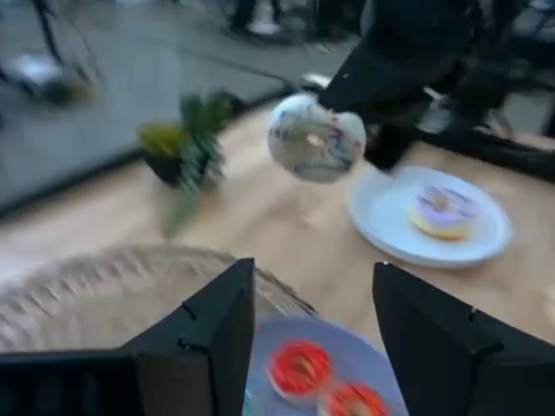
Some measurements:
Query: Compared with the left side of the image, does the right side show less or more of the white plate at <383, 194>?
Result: More.
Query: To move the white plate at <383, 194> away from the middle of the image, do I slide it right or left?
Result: Right.
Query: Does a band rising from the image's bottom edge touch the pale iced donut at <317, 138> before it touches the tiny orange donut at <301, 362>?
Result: No.
